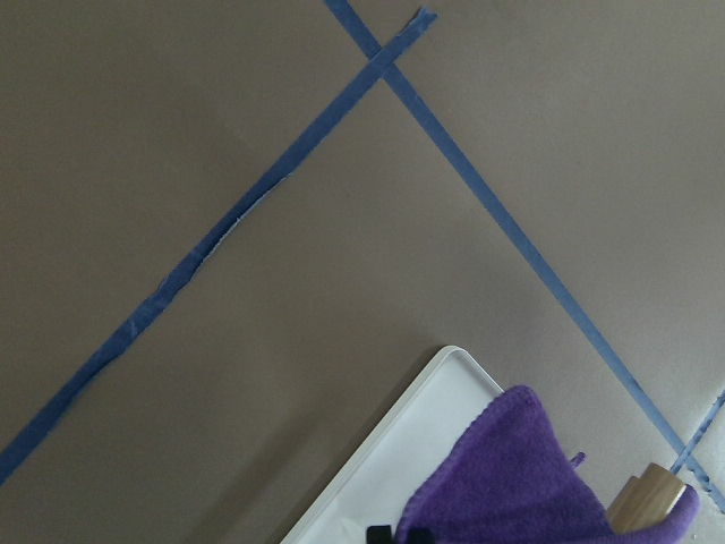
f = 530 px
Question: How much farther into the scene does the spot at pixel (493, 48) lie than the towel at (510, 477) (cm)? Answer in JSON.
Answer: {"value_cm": 9.7}

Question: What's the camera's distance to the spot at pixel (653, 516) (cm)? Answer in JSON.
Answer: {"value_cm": 21.2}

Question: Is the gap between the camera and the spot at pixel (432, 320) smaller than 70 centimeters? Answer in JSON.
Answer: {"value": true}

